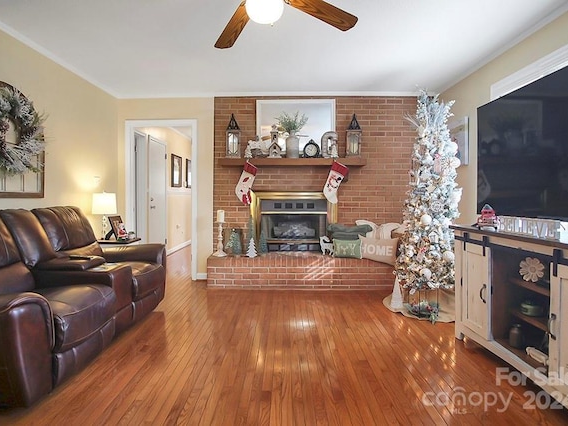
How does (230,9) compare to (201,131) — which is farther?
(201,131)

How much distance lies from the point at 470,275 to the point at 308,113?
9.87 feet

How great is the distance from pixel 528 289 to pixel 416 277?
1.13 m

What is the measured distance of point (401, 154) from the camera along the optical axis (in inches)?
178

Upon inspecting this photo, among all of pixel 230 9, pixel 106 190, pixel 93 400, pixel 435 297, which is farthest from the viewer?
pixel 106 190

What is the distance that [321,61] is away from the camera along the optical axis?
11.2 feet

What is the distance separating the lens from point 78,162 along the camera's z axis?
12.0 ft

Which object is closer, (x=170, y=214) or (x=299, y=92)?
(x=299, y=92)

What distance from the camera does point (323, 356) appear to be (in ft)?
7.51

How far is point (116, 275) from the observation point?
2440 millimetres

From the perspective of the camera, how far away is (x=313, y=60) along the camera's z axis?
11.1ft

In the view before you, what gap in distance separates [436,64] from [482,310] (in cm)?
254

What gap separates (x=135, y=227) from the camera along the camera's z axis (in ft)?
16.2

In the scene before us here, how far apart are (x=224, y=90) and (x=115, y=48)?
4.93ft

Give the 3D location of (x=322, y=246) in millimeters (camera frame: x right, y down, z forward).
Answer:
(506, 441, 4352)

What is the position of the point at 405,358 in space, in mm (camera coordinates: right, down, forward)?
(834, 999, 2281)

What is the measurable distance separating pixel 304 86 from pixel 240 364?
3352 mm

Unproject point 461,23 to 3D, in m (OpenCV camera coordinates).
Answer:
(1.41, -1.51, 2.65)

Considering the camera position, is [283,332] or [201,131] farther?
[201,131]

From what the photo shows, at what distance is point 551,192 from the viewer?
2.04 m

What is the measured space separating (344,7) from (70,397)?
10.1 ft

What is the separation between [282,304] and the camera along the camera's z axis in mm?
3455

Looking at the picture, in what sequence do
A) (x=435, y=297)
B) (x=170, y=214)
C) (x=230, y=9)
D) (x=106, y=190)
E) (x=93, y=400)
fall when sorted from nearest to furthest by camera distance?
(x=93, y=400), (x=230, y=9), (x=435, y=297), (x=106, y=190), (x=170, y=214)
